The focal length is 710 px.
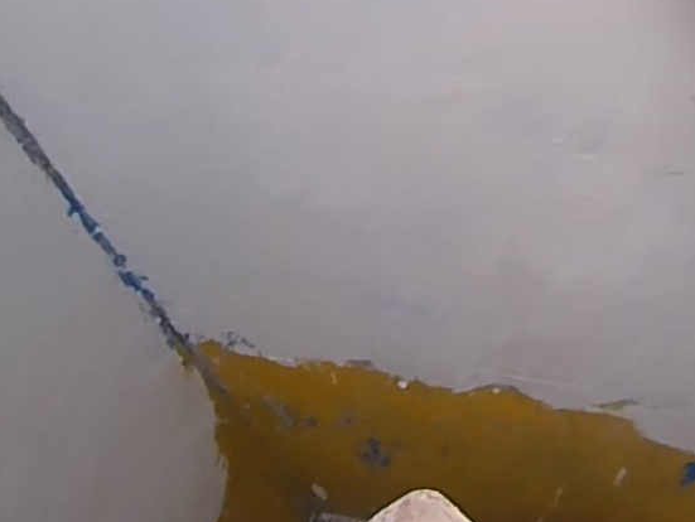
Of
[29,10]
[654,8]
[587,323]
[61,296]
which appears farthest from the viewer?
[61,296]

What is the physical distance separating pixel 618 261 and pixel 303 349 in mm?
476

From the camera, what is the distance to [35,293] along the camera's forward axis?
0.82m

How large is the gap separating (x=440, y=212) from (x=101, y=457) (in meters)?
0.55

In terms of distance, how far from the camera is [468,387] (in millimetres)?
924

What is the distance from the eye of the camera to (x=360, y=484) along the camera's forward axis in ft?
4.21

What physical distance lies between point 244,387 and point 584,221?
67.8 cm

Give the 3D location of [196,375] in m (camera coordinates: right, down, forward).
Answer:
(-0.204, 0.170, 1.088)

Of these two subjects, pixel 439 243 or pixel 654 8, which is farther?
pixel 439 243

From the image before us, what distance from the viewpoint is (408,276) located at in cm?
76.0

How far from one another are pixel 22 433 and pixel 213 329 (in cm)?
25.9

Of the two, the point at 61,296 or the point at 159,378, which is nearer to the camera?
the point at 61,296

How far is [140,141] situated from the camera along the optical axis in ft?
2.44

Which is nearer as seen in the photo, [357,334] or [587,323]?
[587,323]

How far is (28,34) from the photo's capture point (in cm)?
68.6

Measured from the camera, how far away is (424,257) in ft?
2.39

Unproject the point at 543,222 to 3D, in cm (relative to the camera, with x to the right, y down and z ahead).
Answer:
(18.1, -3.4, 63.4)

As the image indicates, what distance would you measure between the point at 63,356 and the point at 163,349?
0.17 meters

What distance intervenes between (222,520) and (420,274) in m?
0.66

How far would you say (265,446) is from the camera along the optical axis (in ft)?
4.05

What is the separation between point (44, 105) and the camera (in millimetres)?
744

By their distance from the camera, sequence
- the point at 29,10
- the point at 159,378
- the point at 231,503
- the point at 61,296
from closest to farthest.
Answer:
the point at 29,10 < the point at 61,296 < the point at 159,378 < the point at 231,503

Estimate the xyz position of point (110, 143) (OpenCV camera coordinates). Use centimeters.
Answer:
(-21.2, -10.6, 75.8)
